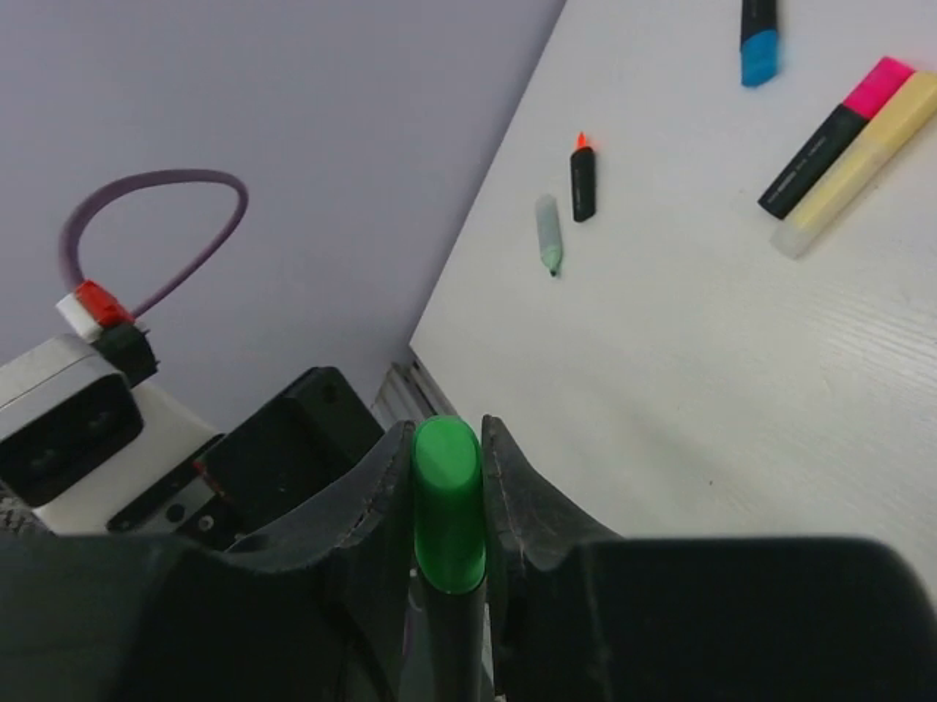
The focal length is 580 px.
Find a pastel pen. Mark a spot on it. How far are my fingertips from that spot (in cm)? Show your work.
Where the fingertips would meet: pixel (450, 430), depth ≈ 14.9 cm
Pastel pen: pixel (912, 106), depth ≈ 31.3 cm
Forward = object depth − fingertip depth = 31.3 − 14.9 = 16.4 cm
Right of the fingertips ≈ 24.7 cm
Down from the fingertips ≈ -15.6 cm
Total distance = √(forward² + right² + down²) = √(16.4² + 24.7² + (-15.6)²) = 33.5 cm
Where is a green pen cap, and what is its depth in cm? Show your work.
Pixel: (447, 452)
Opposite edges: (445, 417), (451, 592)
Size in pixels = √((451 − 445)² + (592 − 417)²) = 175 px
Actual size ≈ 4.1 cm
Depth = focal length × actual size ÷ size in pixels = 580 × 4.1 ÷ 175 = 13.6 cm
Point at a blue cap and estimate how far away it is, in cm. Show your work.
Pixel: (759, 50)
Opposite edges: (759, 32), (759, 84)
Size in pixels = 84 − 32 = 52 px
Actual size ≈ 3.7 cm
Depth = focal length × actual size ÷ size in pixels = 580 × 3.7 ÷ 52 = 41.3 cm
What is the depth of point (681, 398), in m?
0.41
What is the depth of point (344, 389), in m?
0.23
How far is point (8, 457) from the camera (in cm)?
16.5
